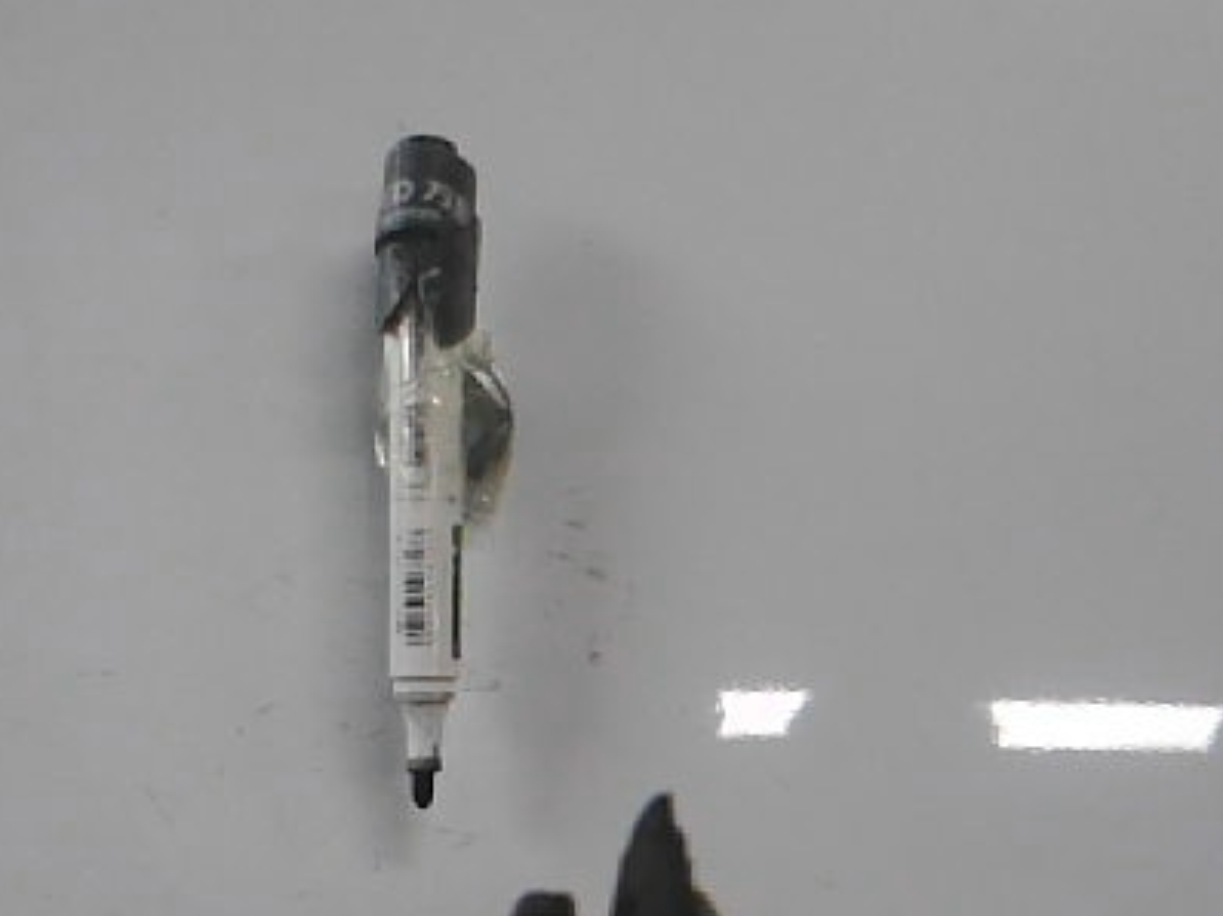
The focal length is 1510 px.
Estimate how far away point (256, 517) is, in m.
0.33
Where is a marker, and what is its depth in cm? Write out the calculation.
Location: (425, 508)
Edge pixels: (439, 139), (450, 704)
Size in the image = √((450 − 439)² + (704 − 139)²) = 565 px
Actual size ≈ 11.5 cm
Distance from the camera = focal length × actual size ÷ size in the image = 1510 × 11.5 ÷ 565 = 30.7 cm
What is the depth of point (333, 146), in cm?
33.8
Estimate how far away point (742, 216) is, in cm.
33.4
